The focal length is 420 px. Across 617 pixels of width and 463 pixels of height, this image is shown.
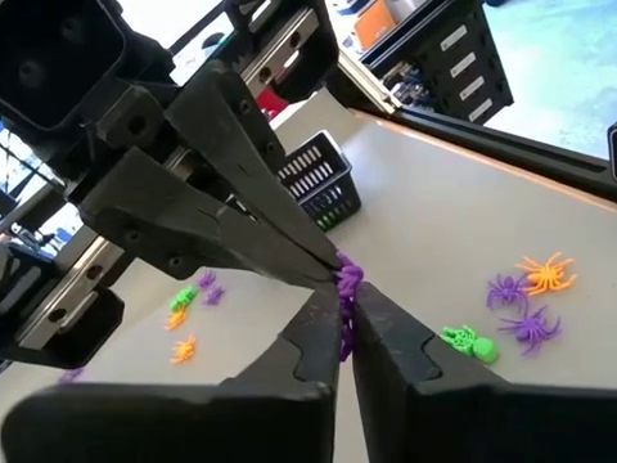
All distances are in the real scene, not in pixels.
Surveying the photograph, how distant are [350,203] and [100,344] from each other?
28.3cm

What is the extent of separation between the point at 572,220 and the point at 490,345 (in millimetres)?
106

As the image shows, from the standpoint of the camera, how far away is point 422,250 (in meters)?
0.336

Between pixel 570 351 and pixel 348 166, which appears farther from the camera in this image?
pixel 348 166

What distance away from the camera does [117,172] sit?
0.128 meters

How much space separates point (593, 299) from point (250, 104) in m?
0.216

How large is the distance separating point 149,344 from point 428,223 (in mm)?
339

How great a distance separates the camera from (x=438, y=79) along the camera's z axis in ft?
2.080

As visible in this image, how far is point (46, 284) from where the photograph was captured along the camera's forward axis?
5.82 inches

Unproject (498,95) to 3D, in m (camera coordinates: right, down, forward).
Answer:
(0.303, -0.217, 0.677)

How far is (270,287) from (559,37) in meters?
2.033

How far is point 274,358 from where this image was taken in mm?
67

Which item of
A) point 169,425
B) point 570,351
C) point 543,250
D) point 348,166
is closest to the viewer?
point 169,425

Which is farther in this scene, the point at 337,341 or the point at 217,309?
the point at 217,309

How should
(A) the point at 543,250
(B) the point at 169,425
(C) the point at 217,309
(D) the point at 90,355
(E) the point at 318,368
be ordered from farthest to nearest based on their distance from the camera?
(C) the point at 217,309, (A) the point at 543,250, (D) the point at 90,355, (E) the point at 318,368, (B) the point at 169,425

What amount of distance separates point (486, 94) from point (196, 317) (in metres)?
0.556

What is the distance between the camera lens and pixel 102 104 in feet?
0.452

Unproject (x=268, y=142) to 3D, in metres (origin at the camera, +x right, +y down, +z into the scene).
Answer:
(-0.016, -0.036, 0.166)

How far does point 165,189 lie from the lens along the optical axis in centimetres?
12.6

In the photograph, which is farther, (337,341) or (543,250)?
(543,250)

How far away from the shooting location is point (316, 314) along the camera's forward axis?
0.086 m

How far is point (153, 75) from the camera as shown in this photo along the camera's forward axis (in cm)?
14.4

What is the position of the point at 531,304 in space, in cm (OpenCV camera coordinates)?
(13.4, 4.4, 25.4)
